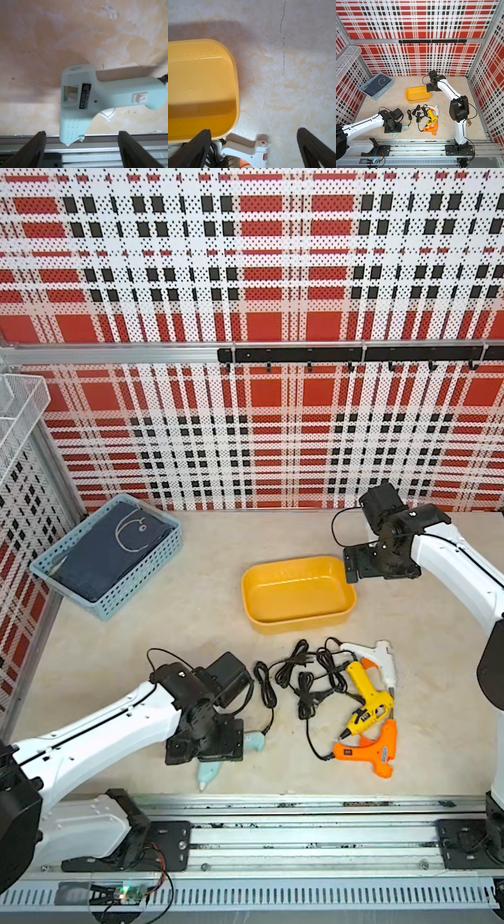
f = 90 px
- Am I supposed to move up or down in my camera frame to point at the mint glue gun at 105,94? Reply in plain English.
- Up, in the image.
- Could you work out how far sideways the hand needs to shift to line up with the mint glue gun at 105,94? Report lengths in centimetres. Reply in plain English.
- That's 2.4 centimetres right.
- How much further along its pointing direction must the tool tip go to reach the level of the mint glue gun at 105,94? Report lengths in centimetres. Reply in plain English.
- Looks like 1.7 centimetres.
